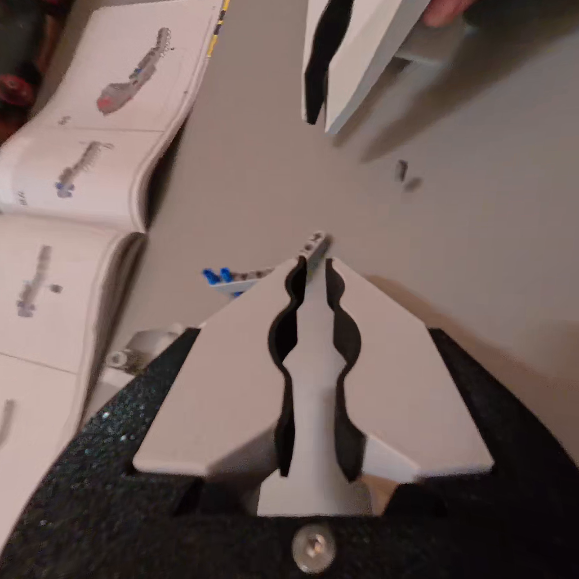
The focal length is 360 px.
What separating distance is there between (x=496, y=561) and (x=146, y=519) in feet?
0.169

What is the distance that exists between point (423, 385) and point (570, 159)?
16.0 centimetres

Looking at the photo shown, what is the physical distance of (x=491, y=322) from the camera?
0.512ft

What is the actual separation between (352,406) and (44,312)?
22.0 cm

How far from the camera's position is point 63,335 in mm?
220

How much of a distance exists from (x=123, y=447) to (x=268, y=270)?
0.390ft

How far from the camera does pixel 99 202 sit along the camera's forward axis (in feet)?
0.780

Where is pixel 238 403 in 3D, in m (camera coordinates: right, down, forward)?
(-0.010, 0.024, 0.076)

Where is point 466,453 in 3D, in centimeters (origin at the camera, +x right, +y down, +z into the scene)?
(3.3, 3.0, 6.3)

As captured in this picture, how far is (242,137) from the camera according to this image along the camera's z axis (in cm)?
23.3

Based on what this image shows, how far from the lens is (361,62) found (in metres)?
0.150

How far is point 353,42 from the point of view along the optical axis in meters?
0.147

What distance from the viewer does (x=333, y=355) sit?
175 millimetres

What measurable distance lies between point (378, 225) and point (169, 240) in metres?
0.127

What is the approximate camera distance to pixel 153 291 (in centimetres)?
22.1

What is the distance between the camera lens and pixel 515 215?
0.544ft

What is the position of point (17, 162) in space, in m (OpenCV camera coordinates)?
(-0.182, -0.086, 0.263)
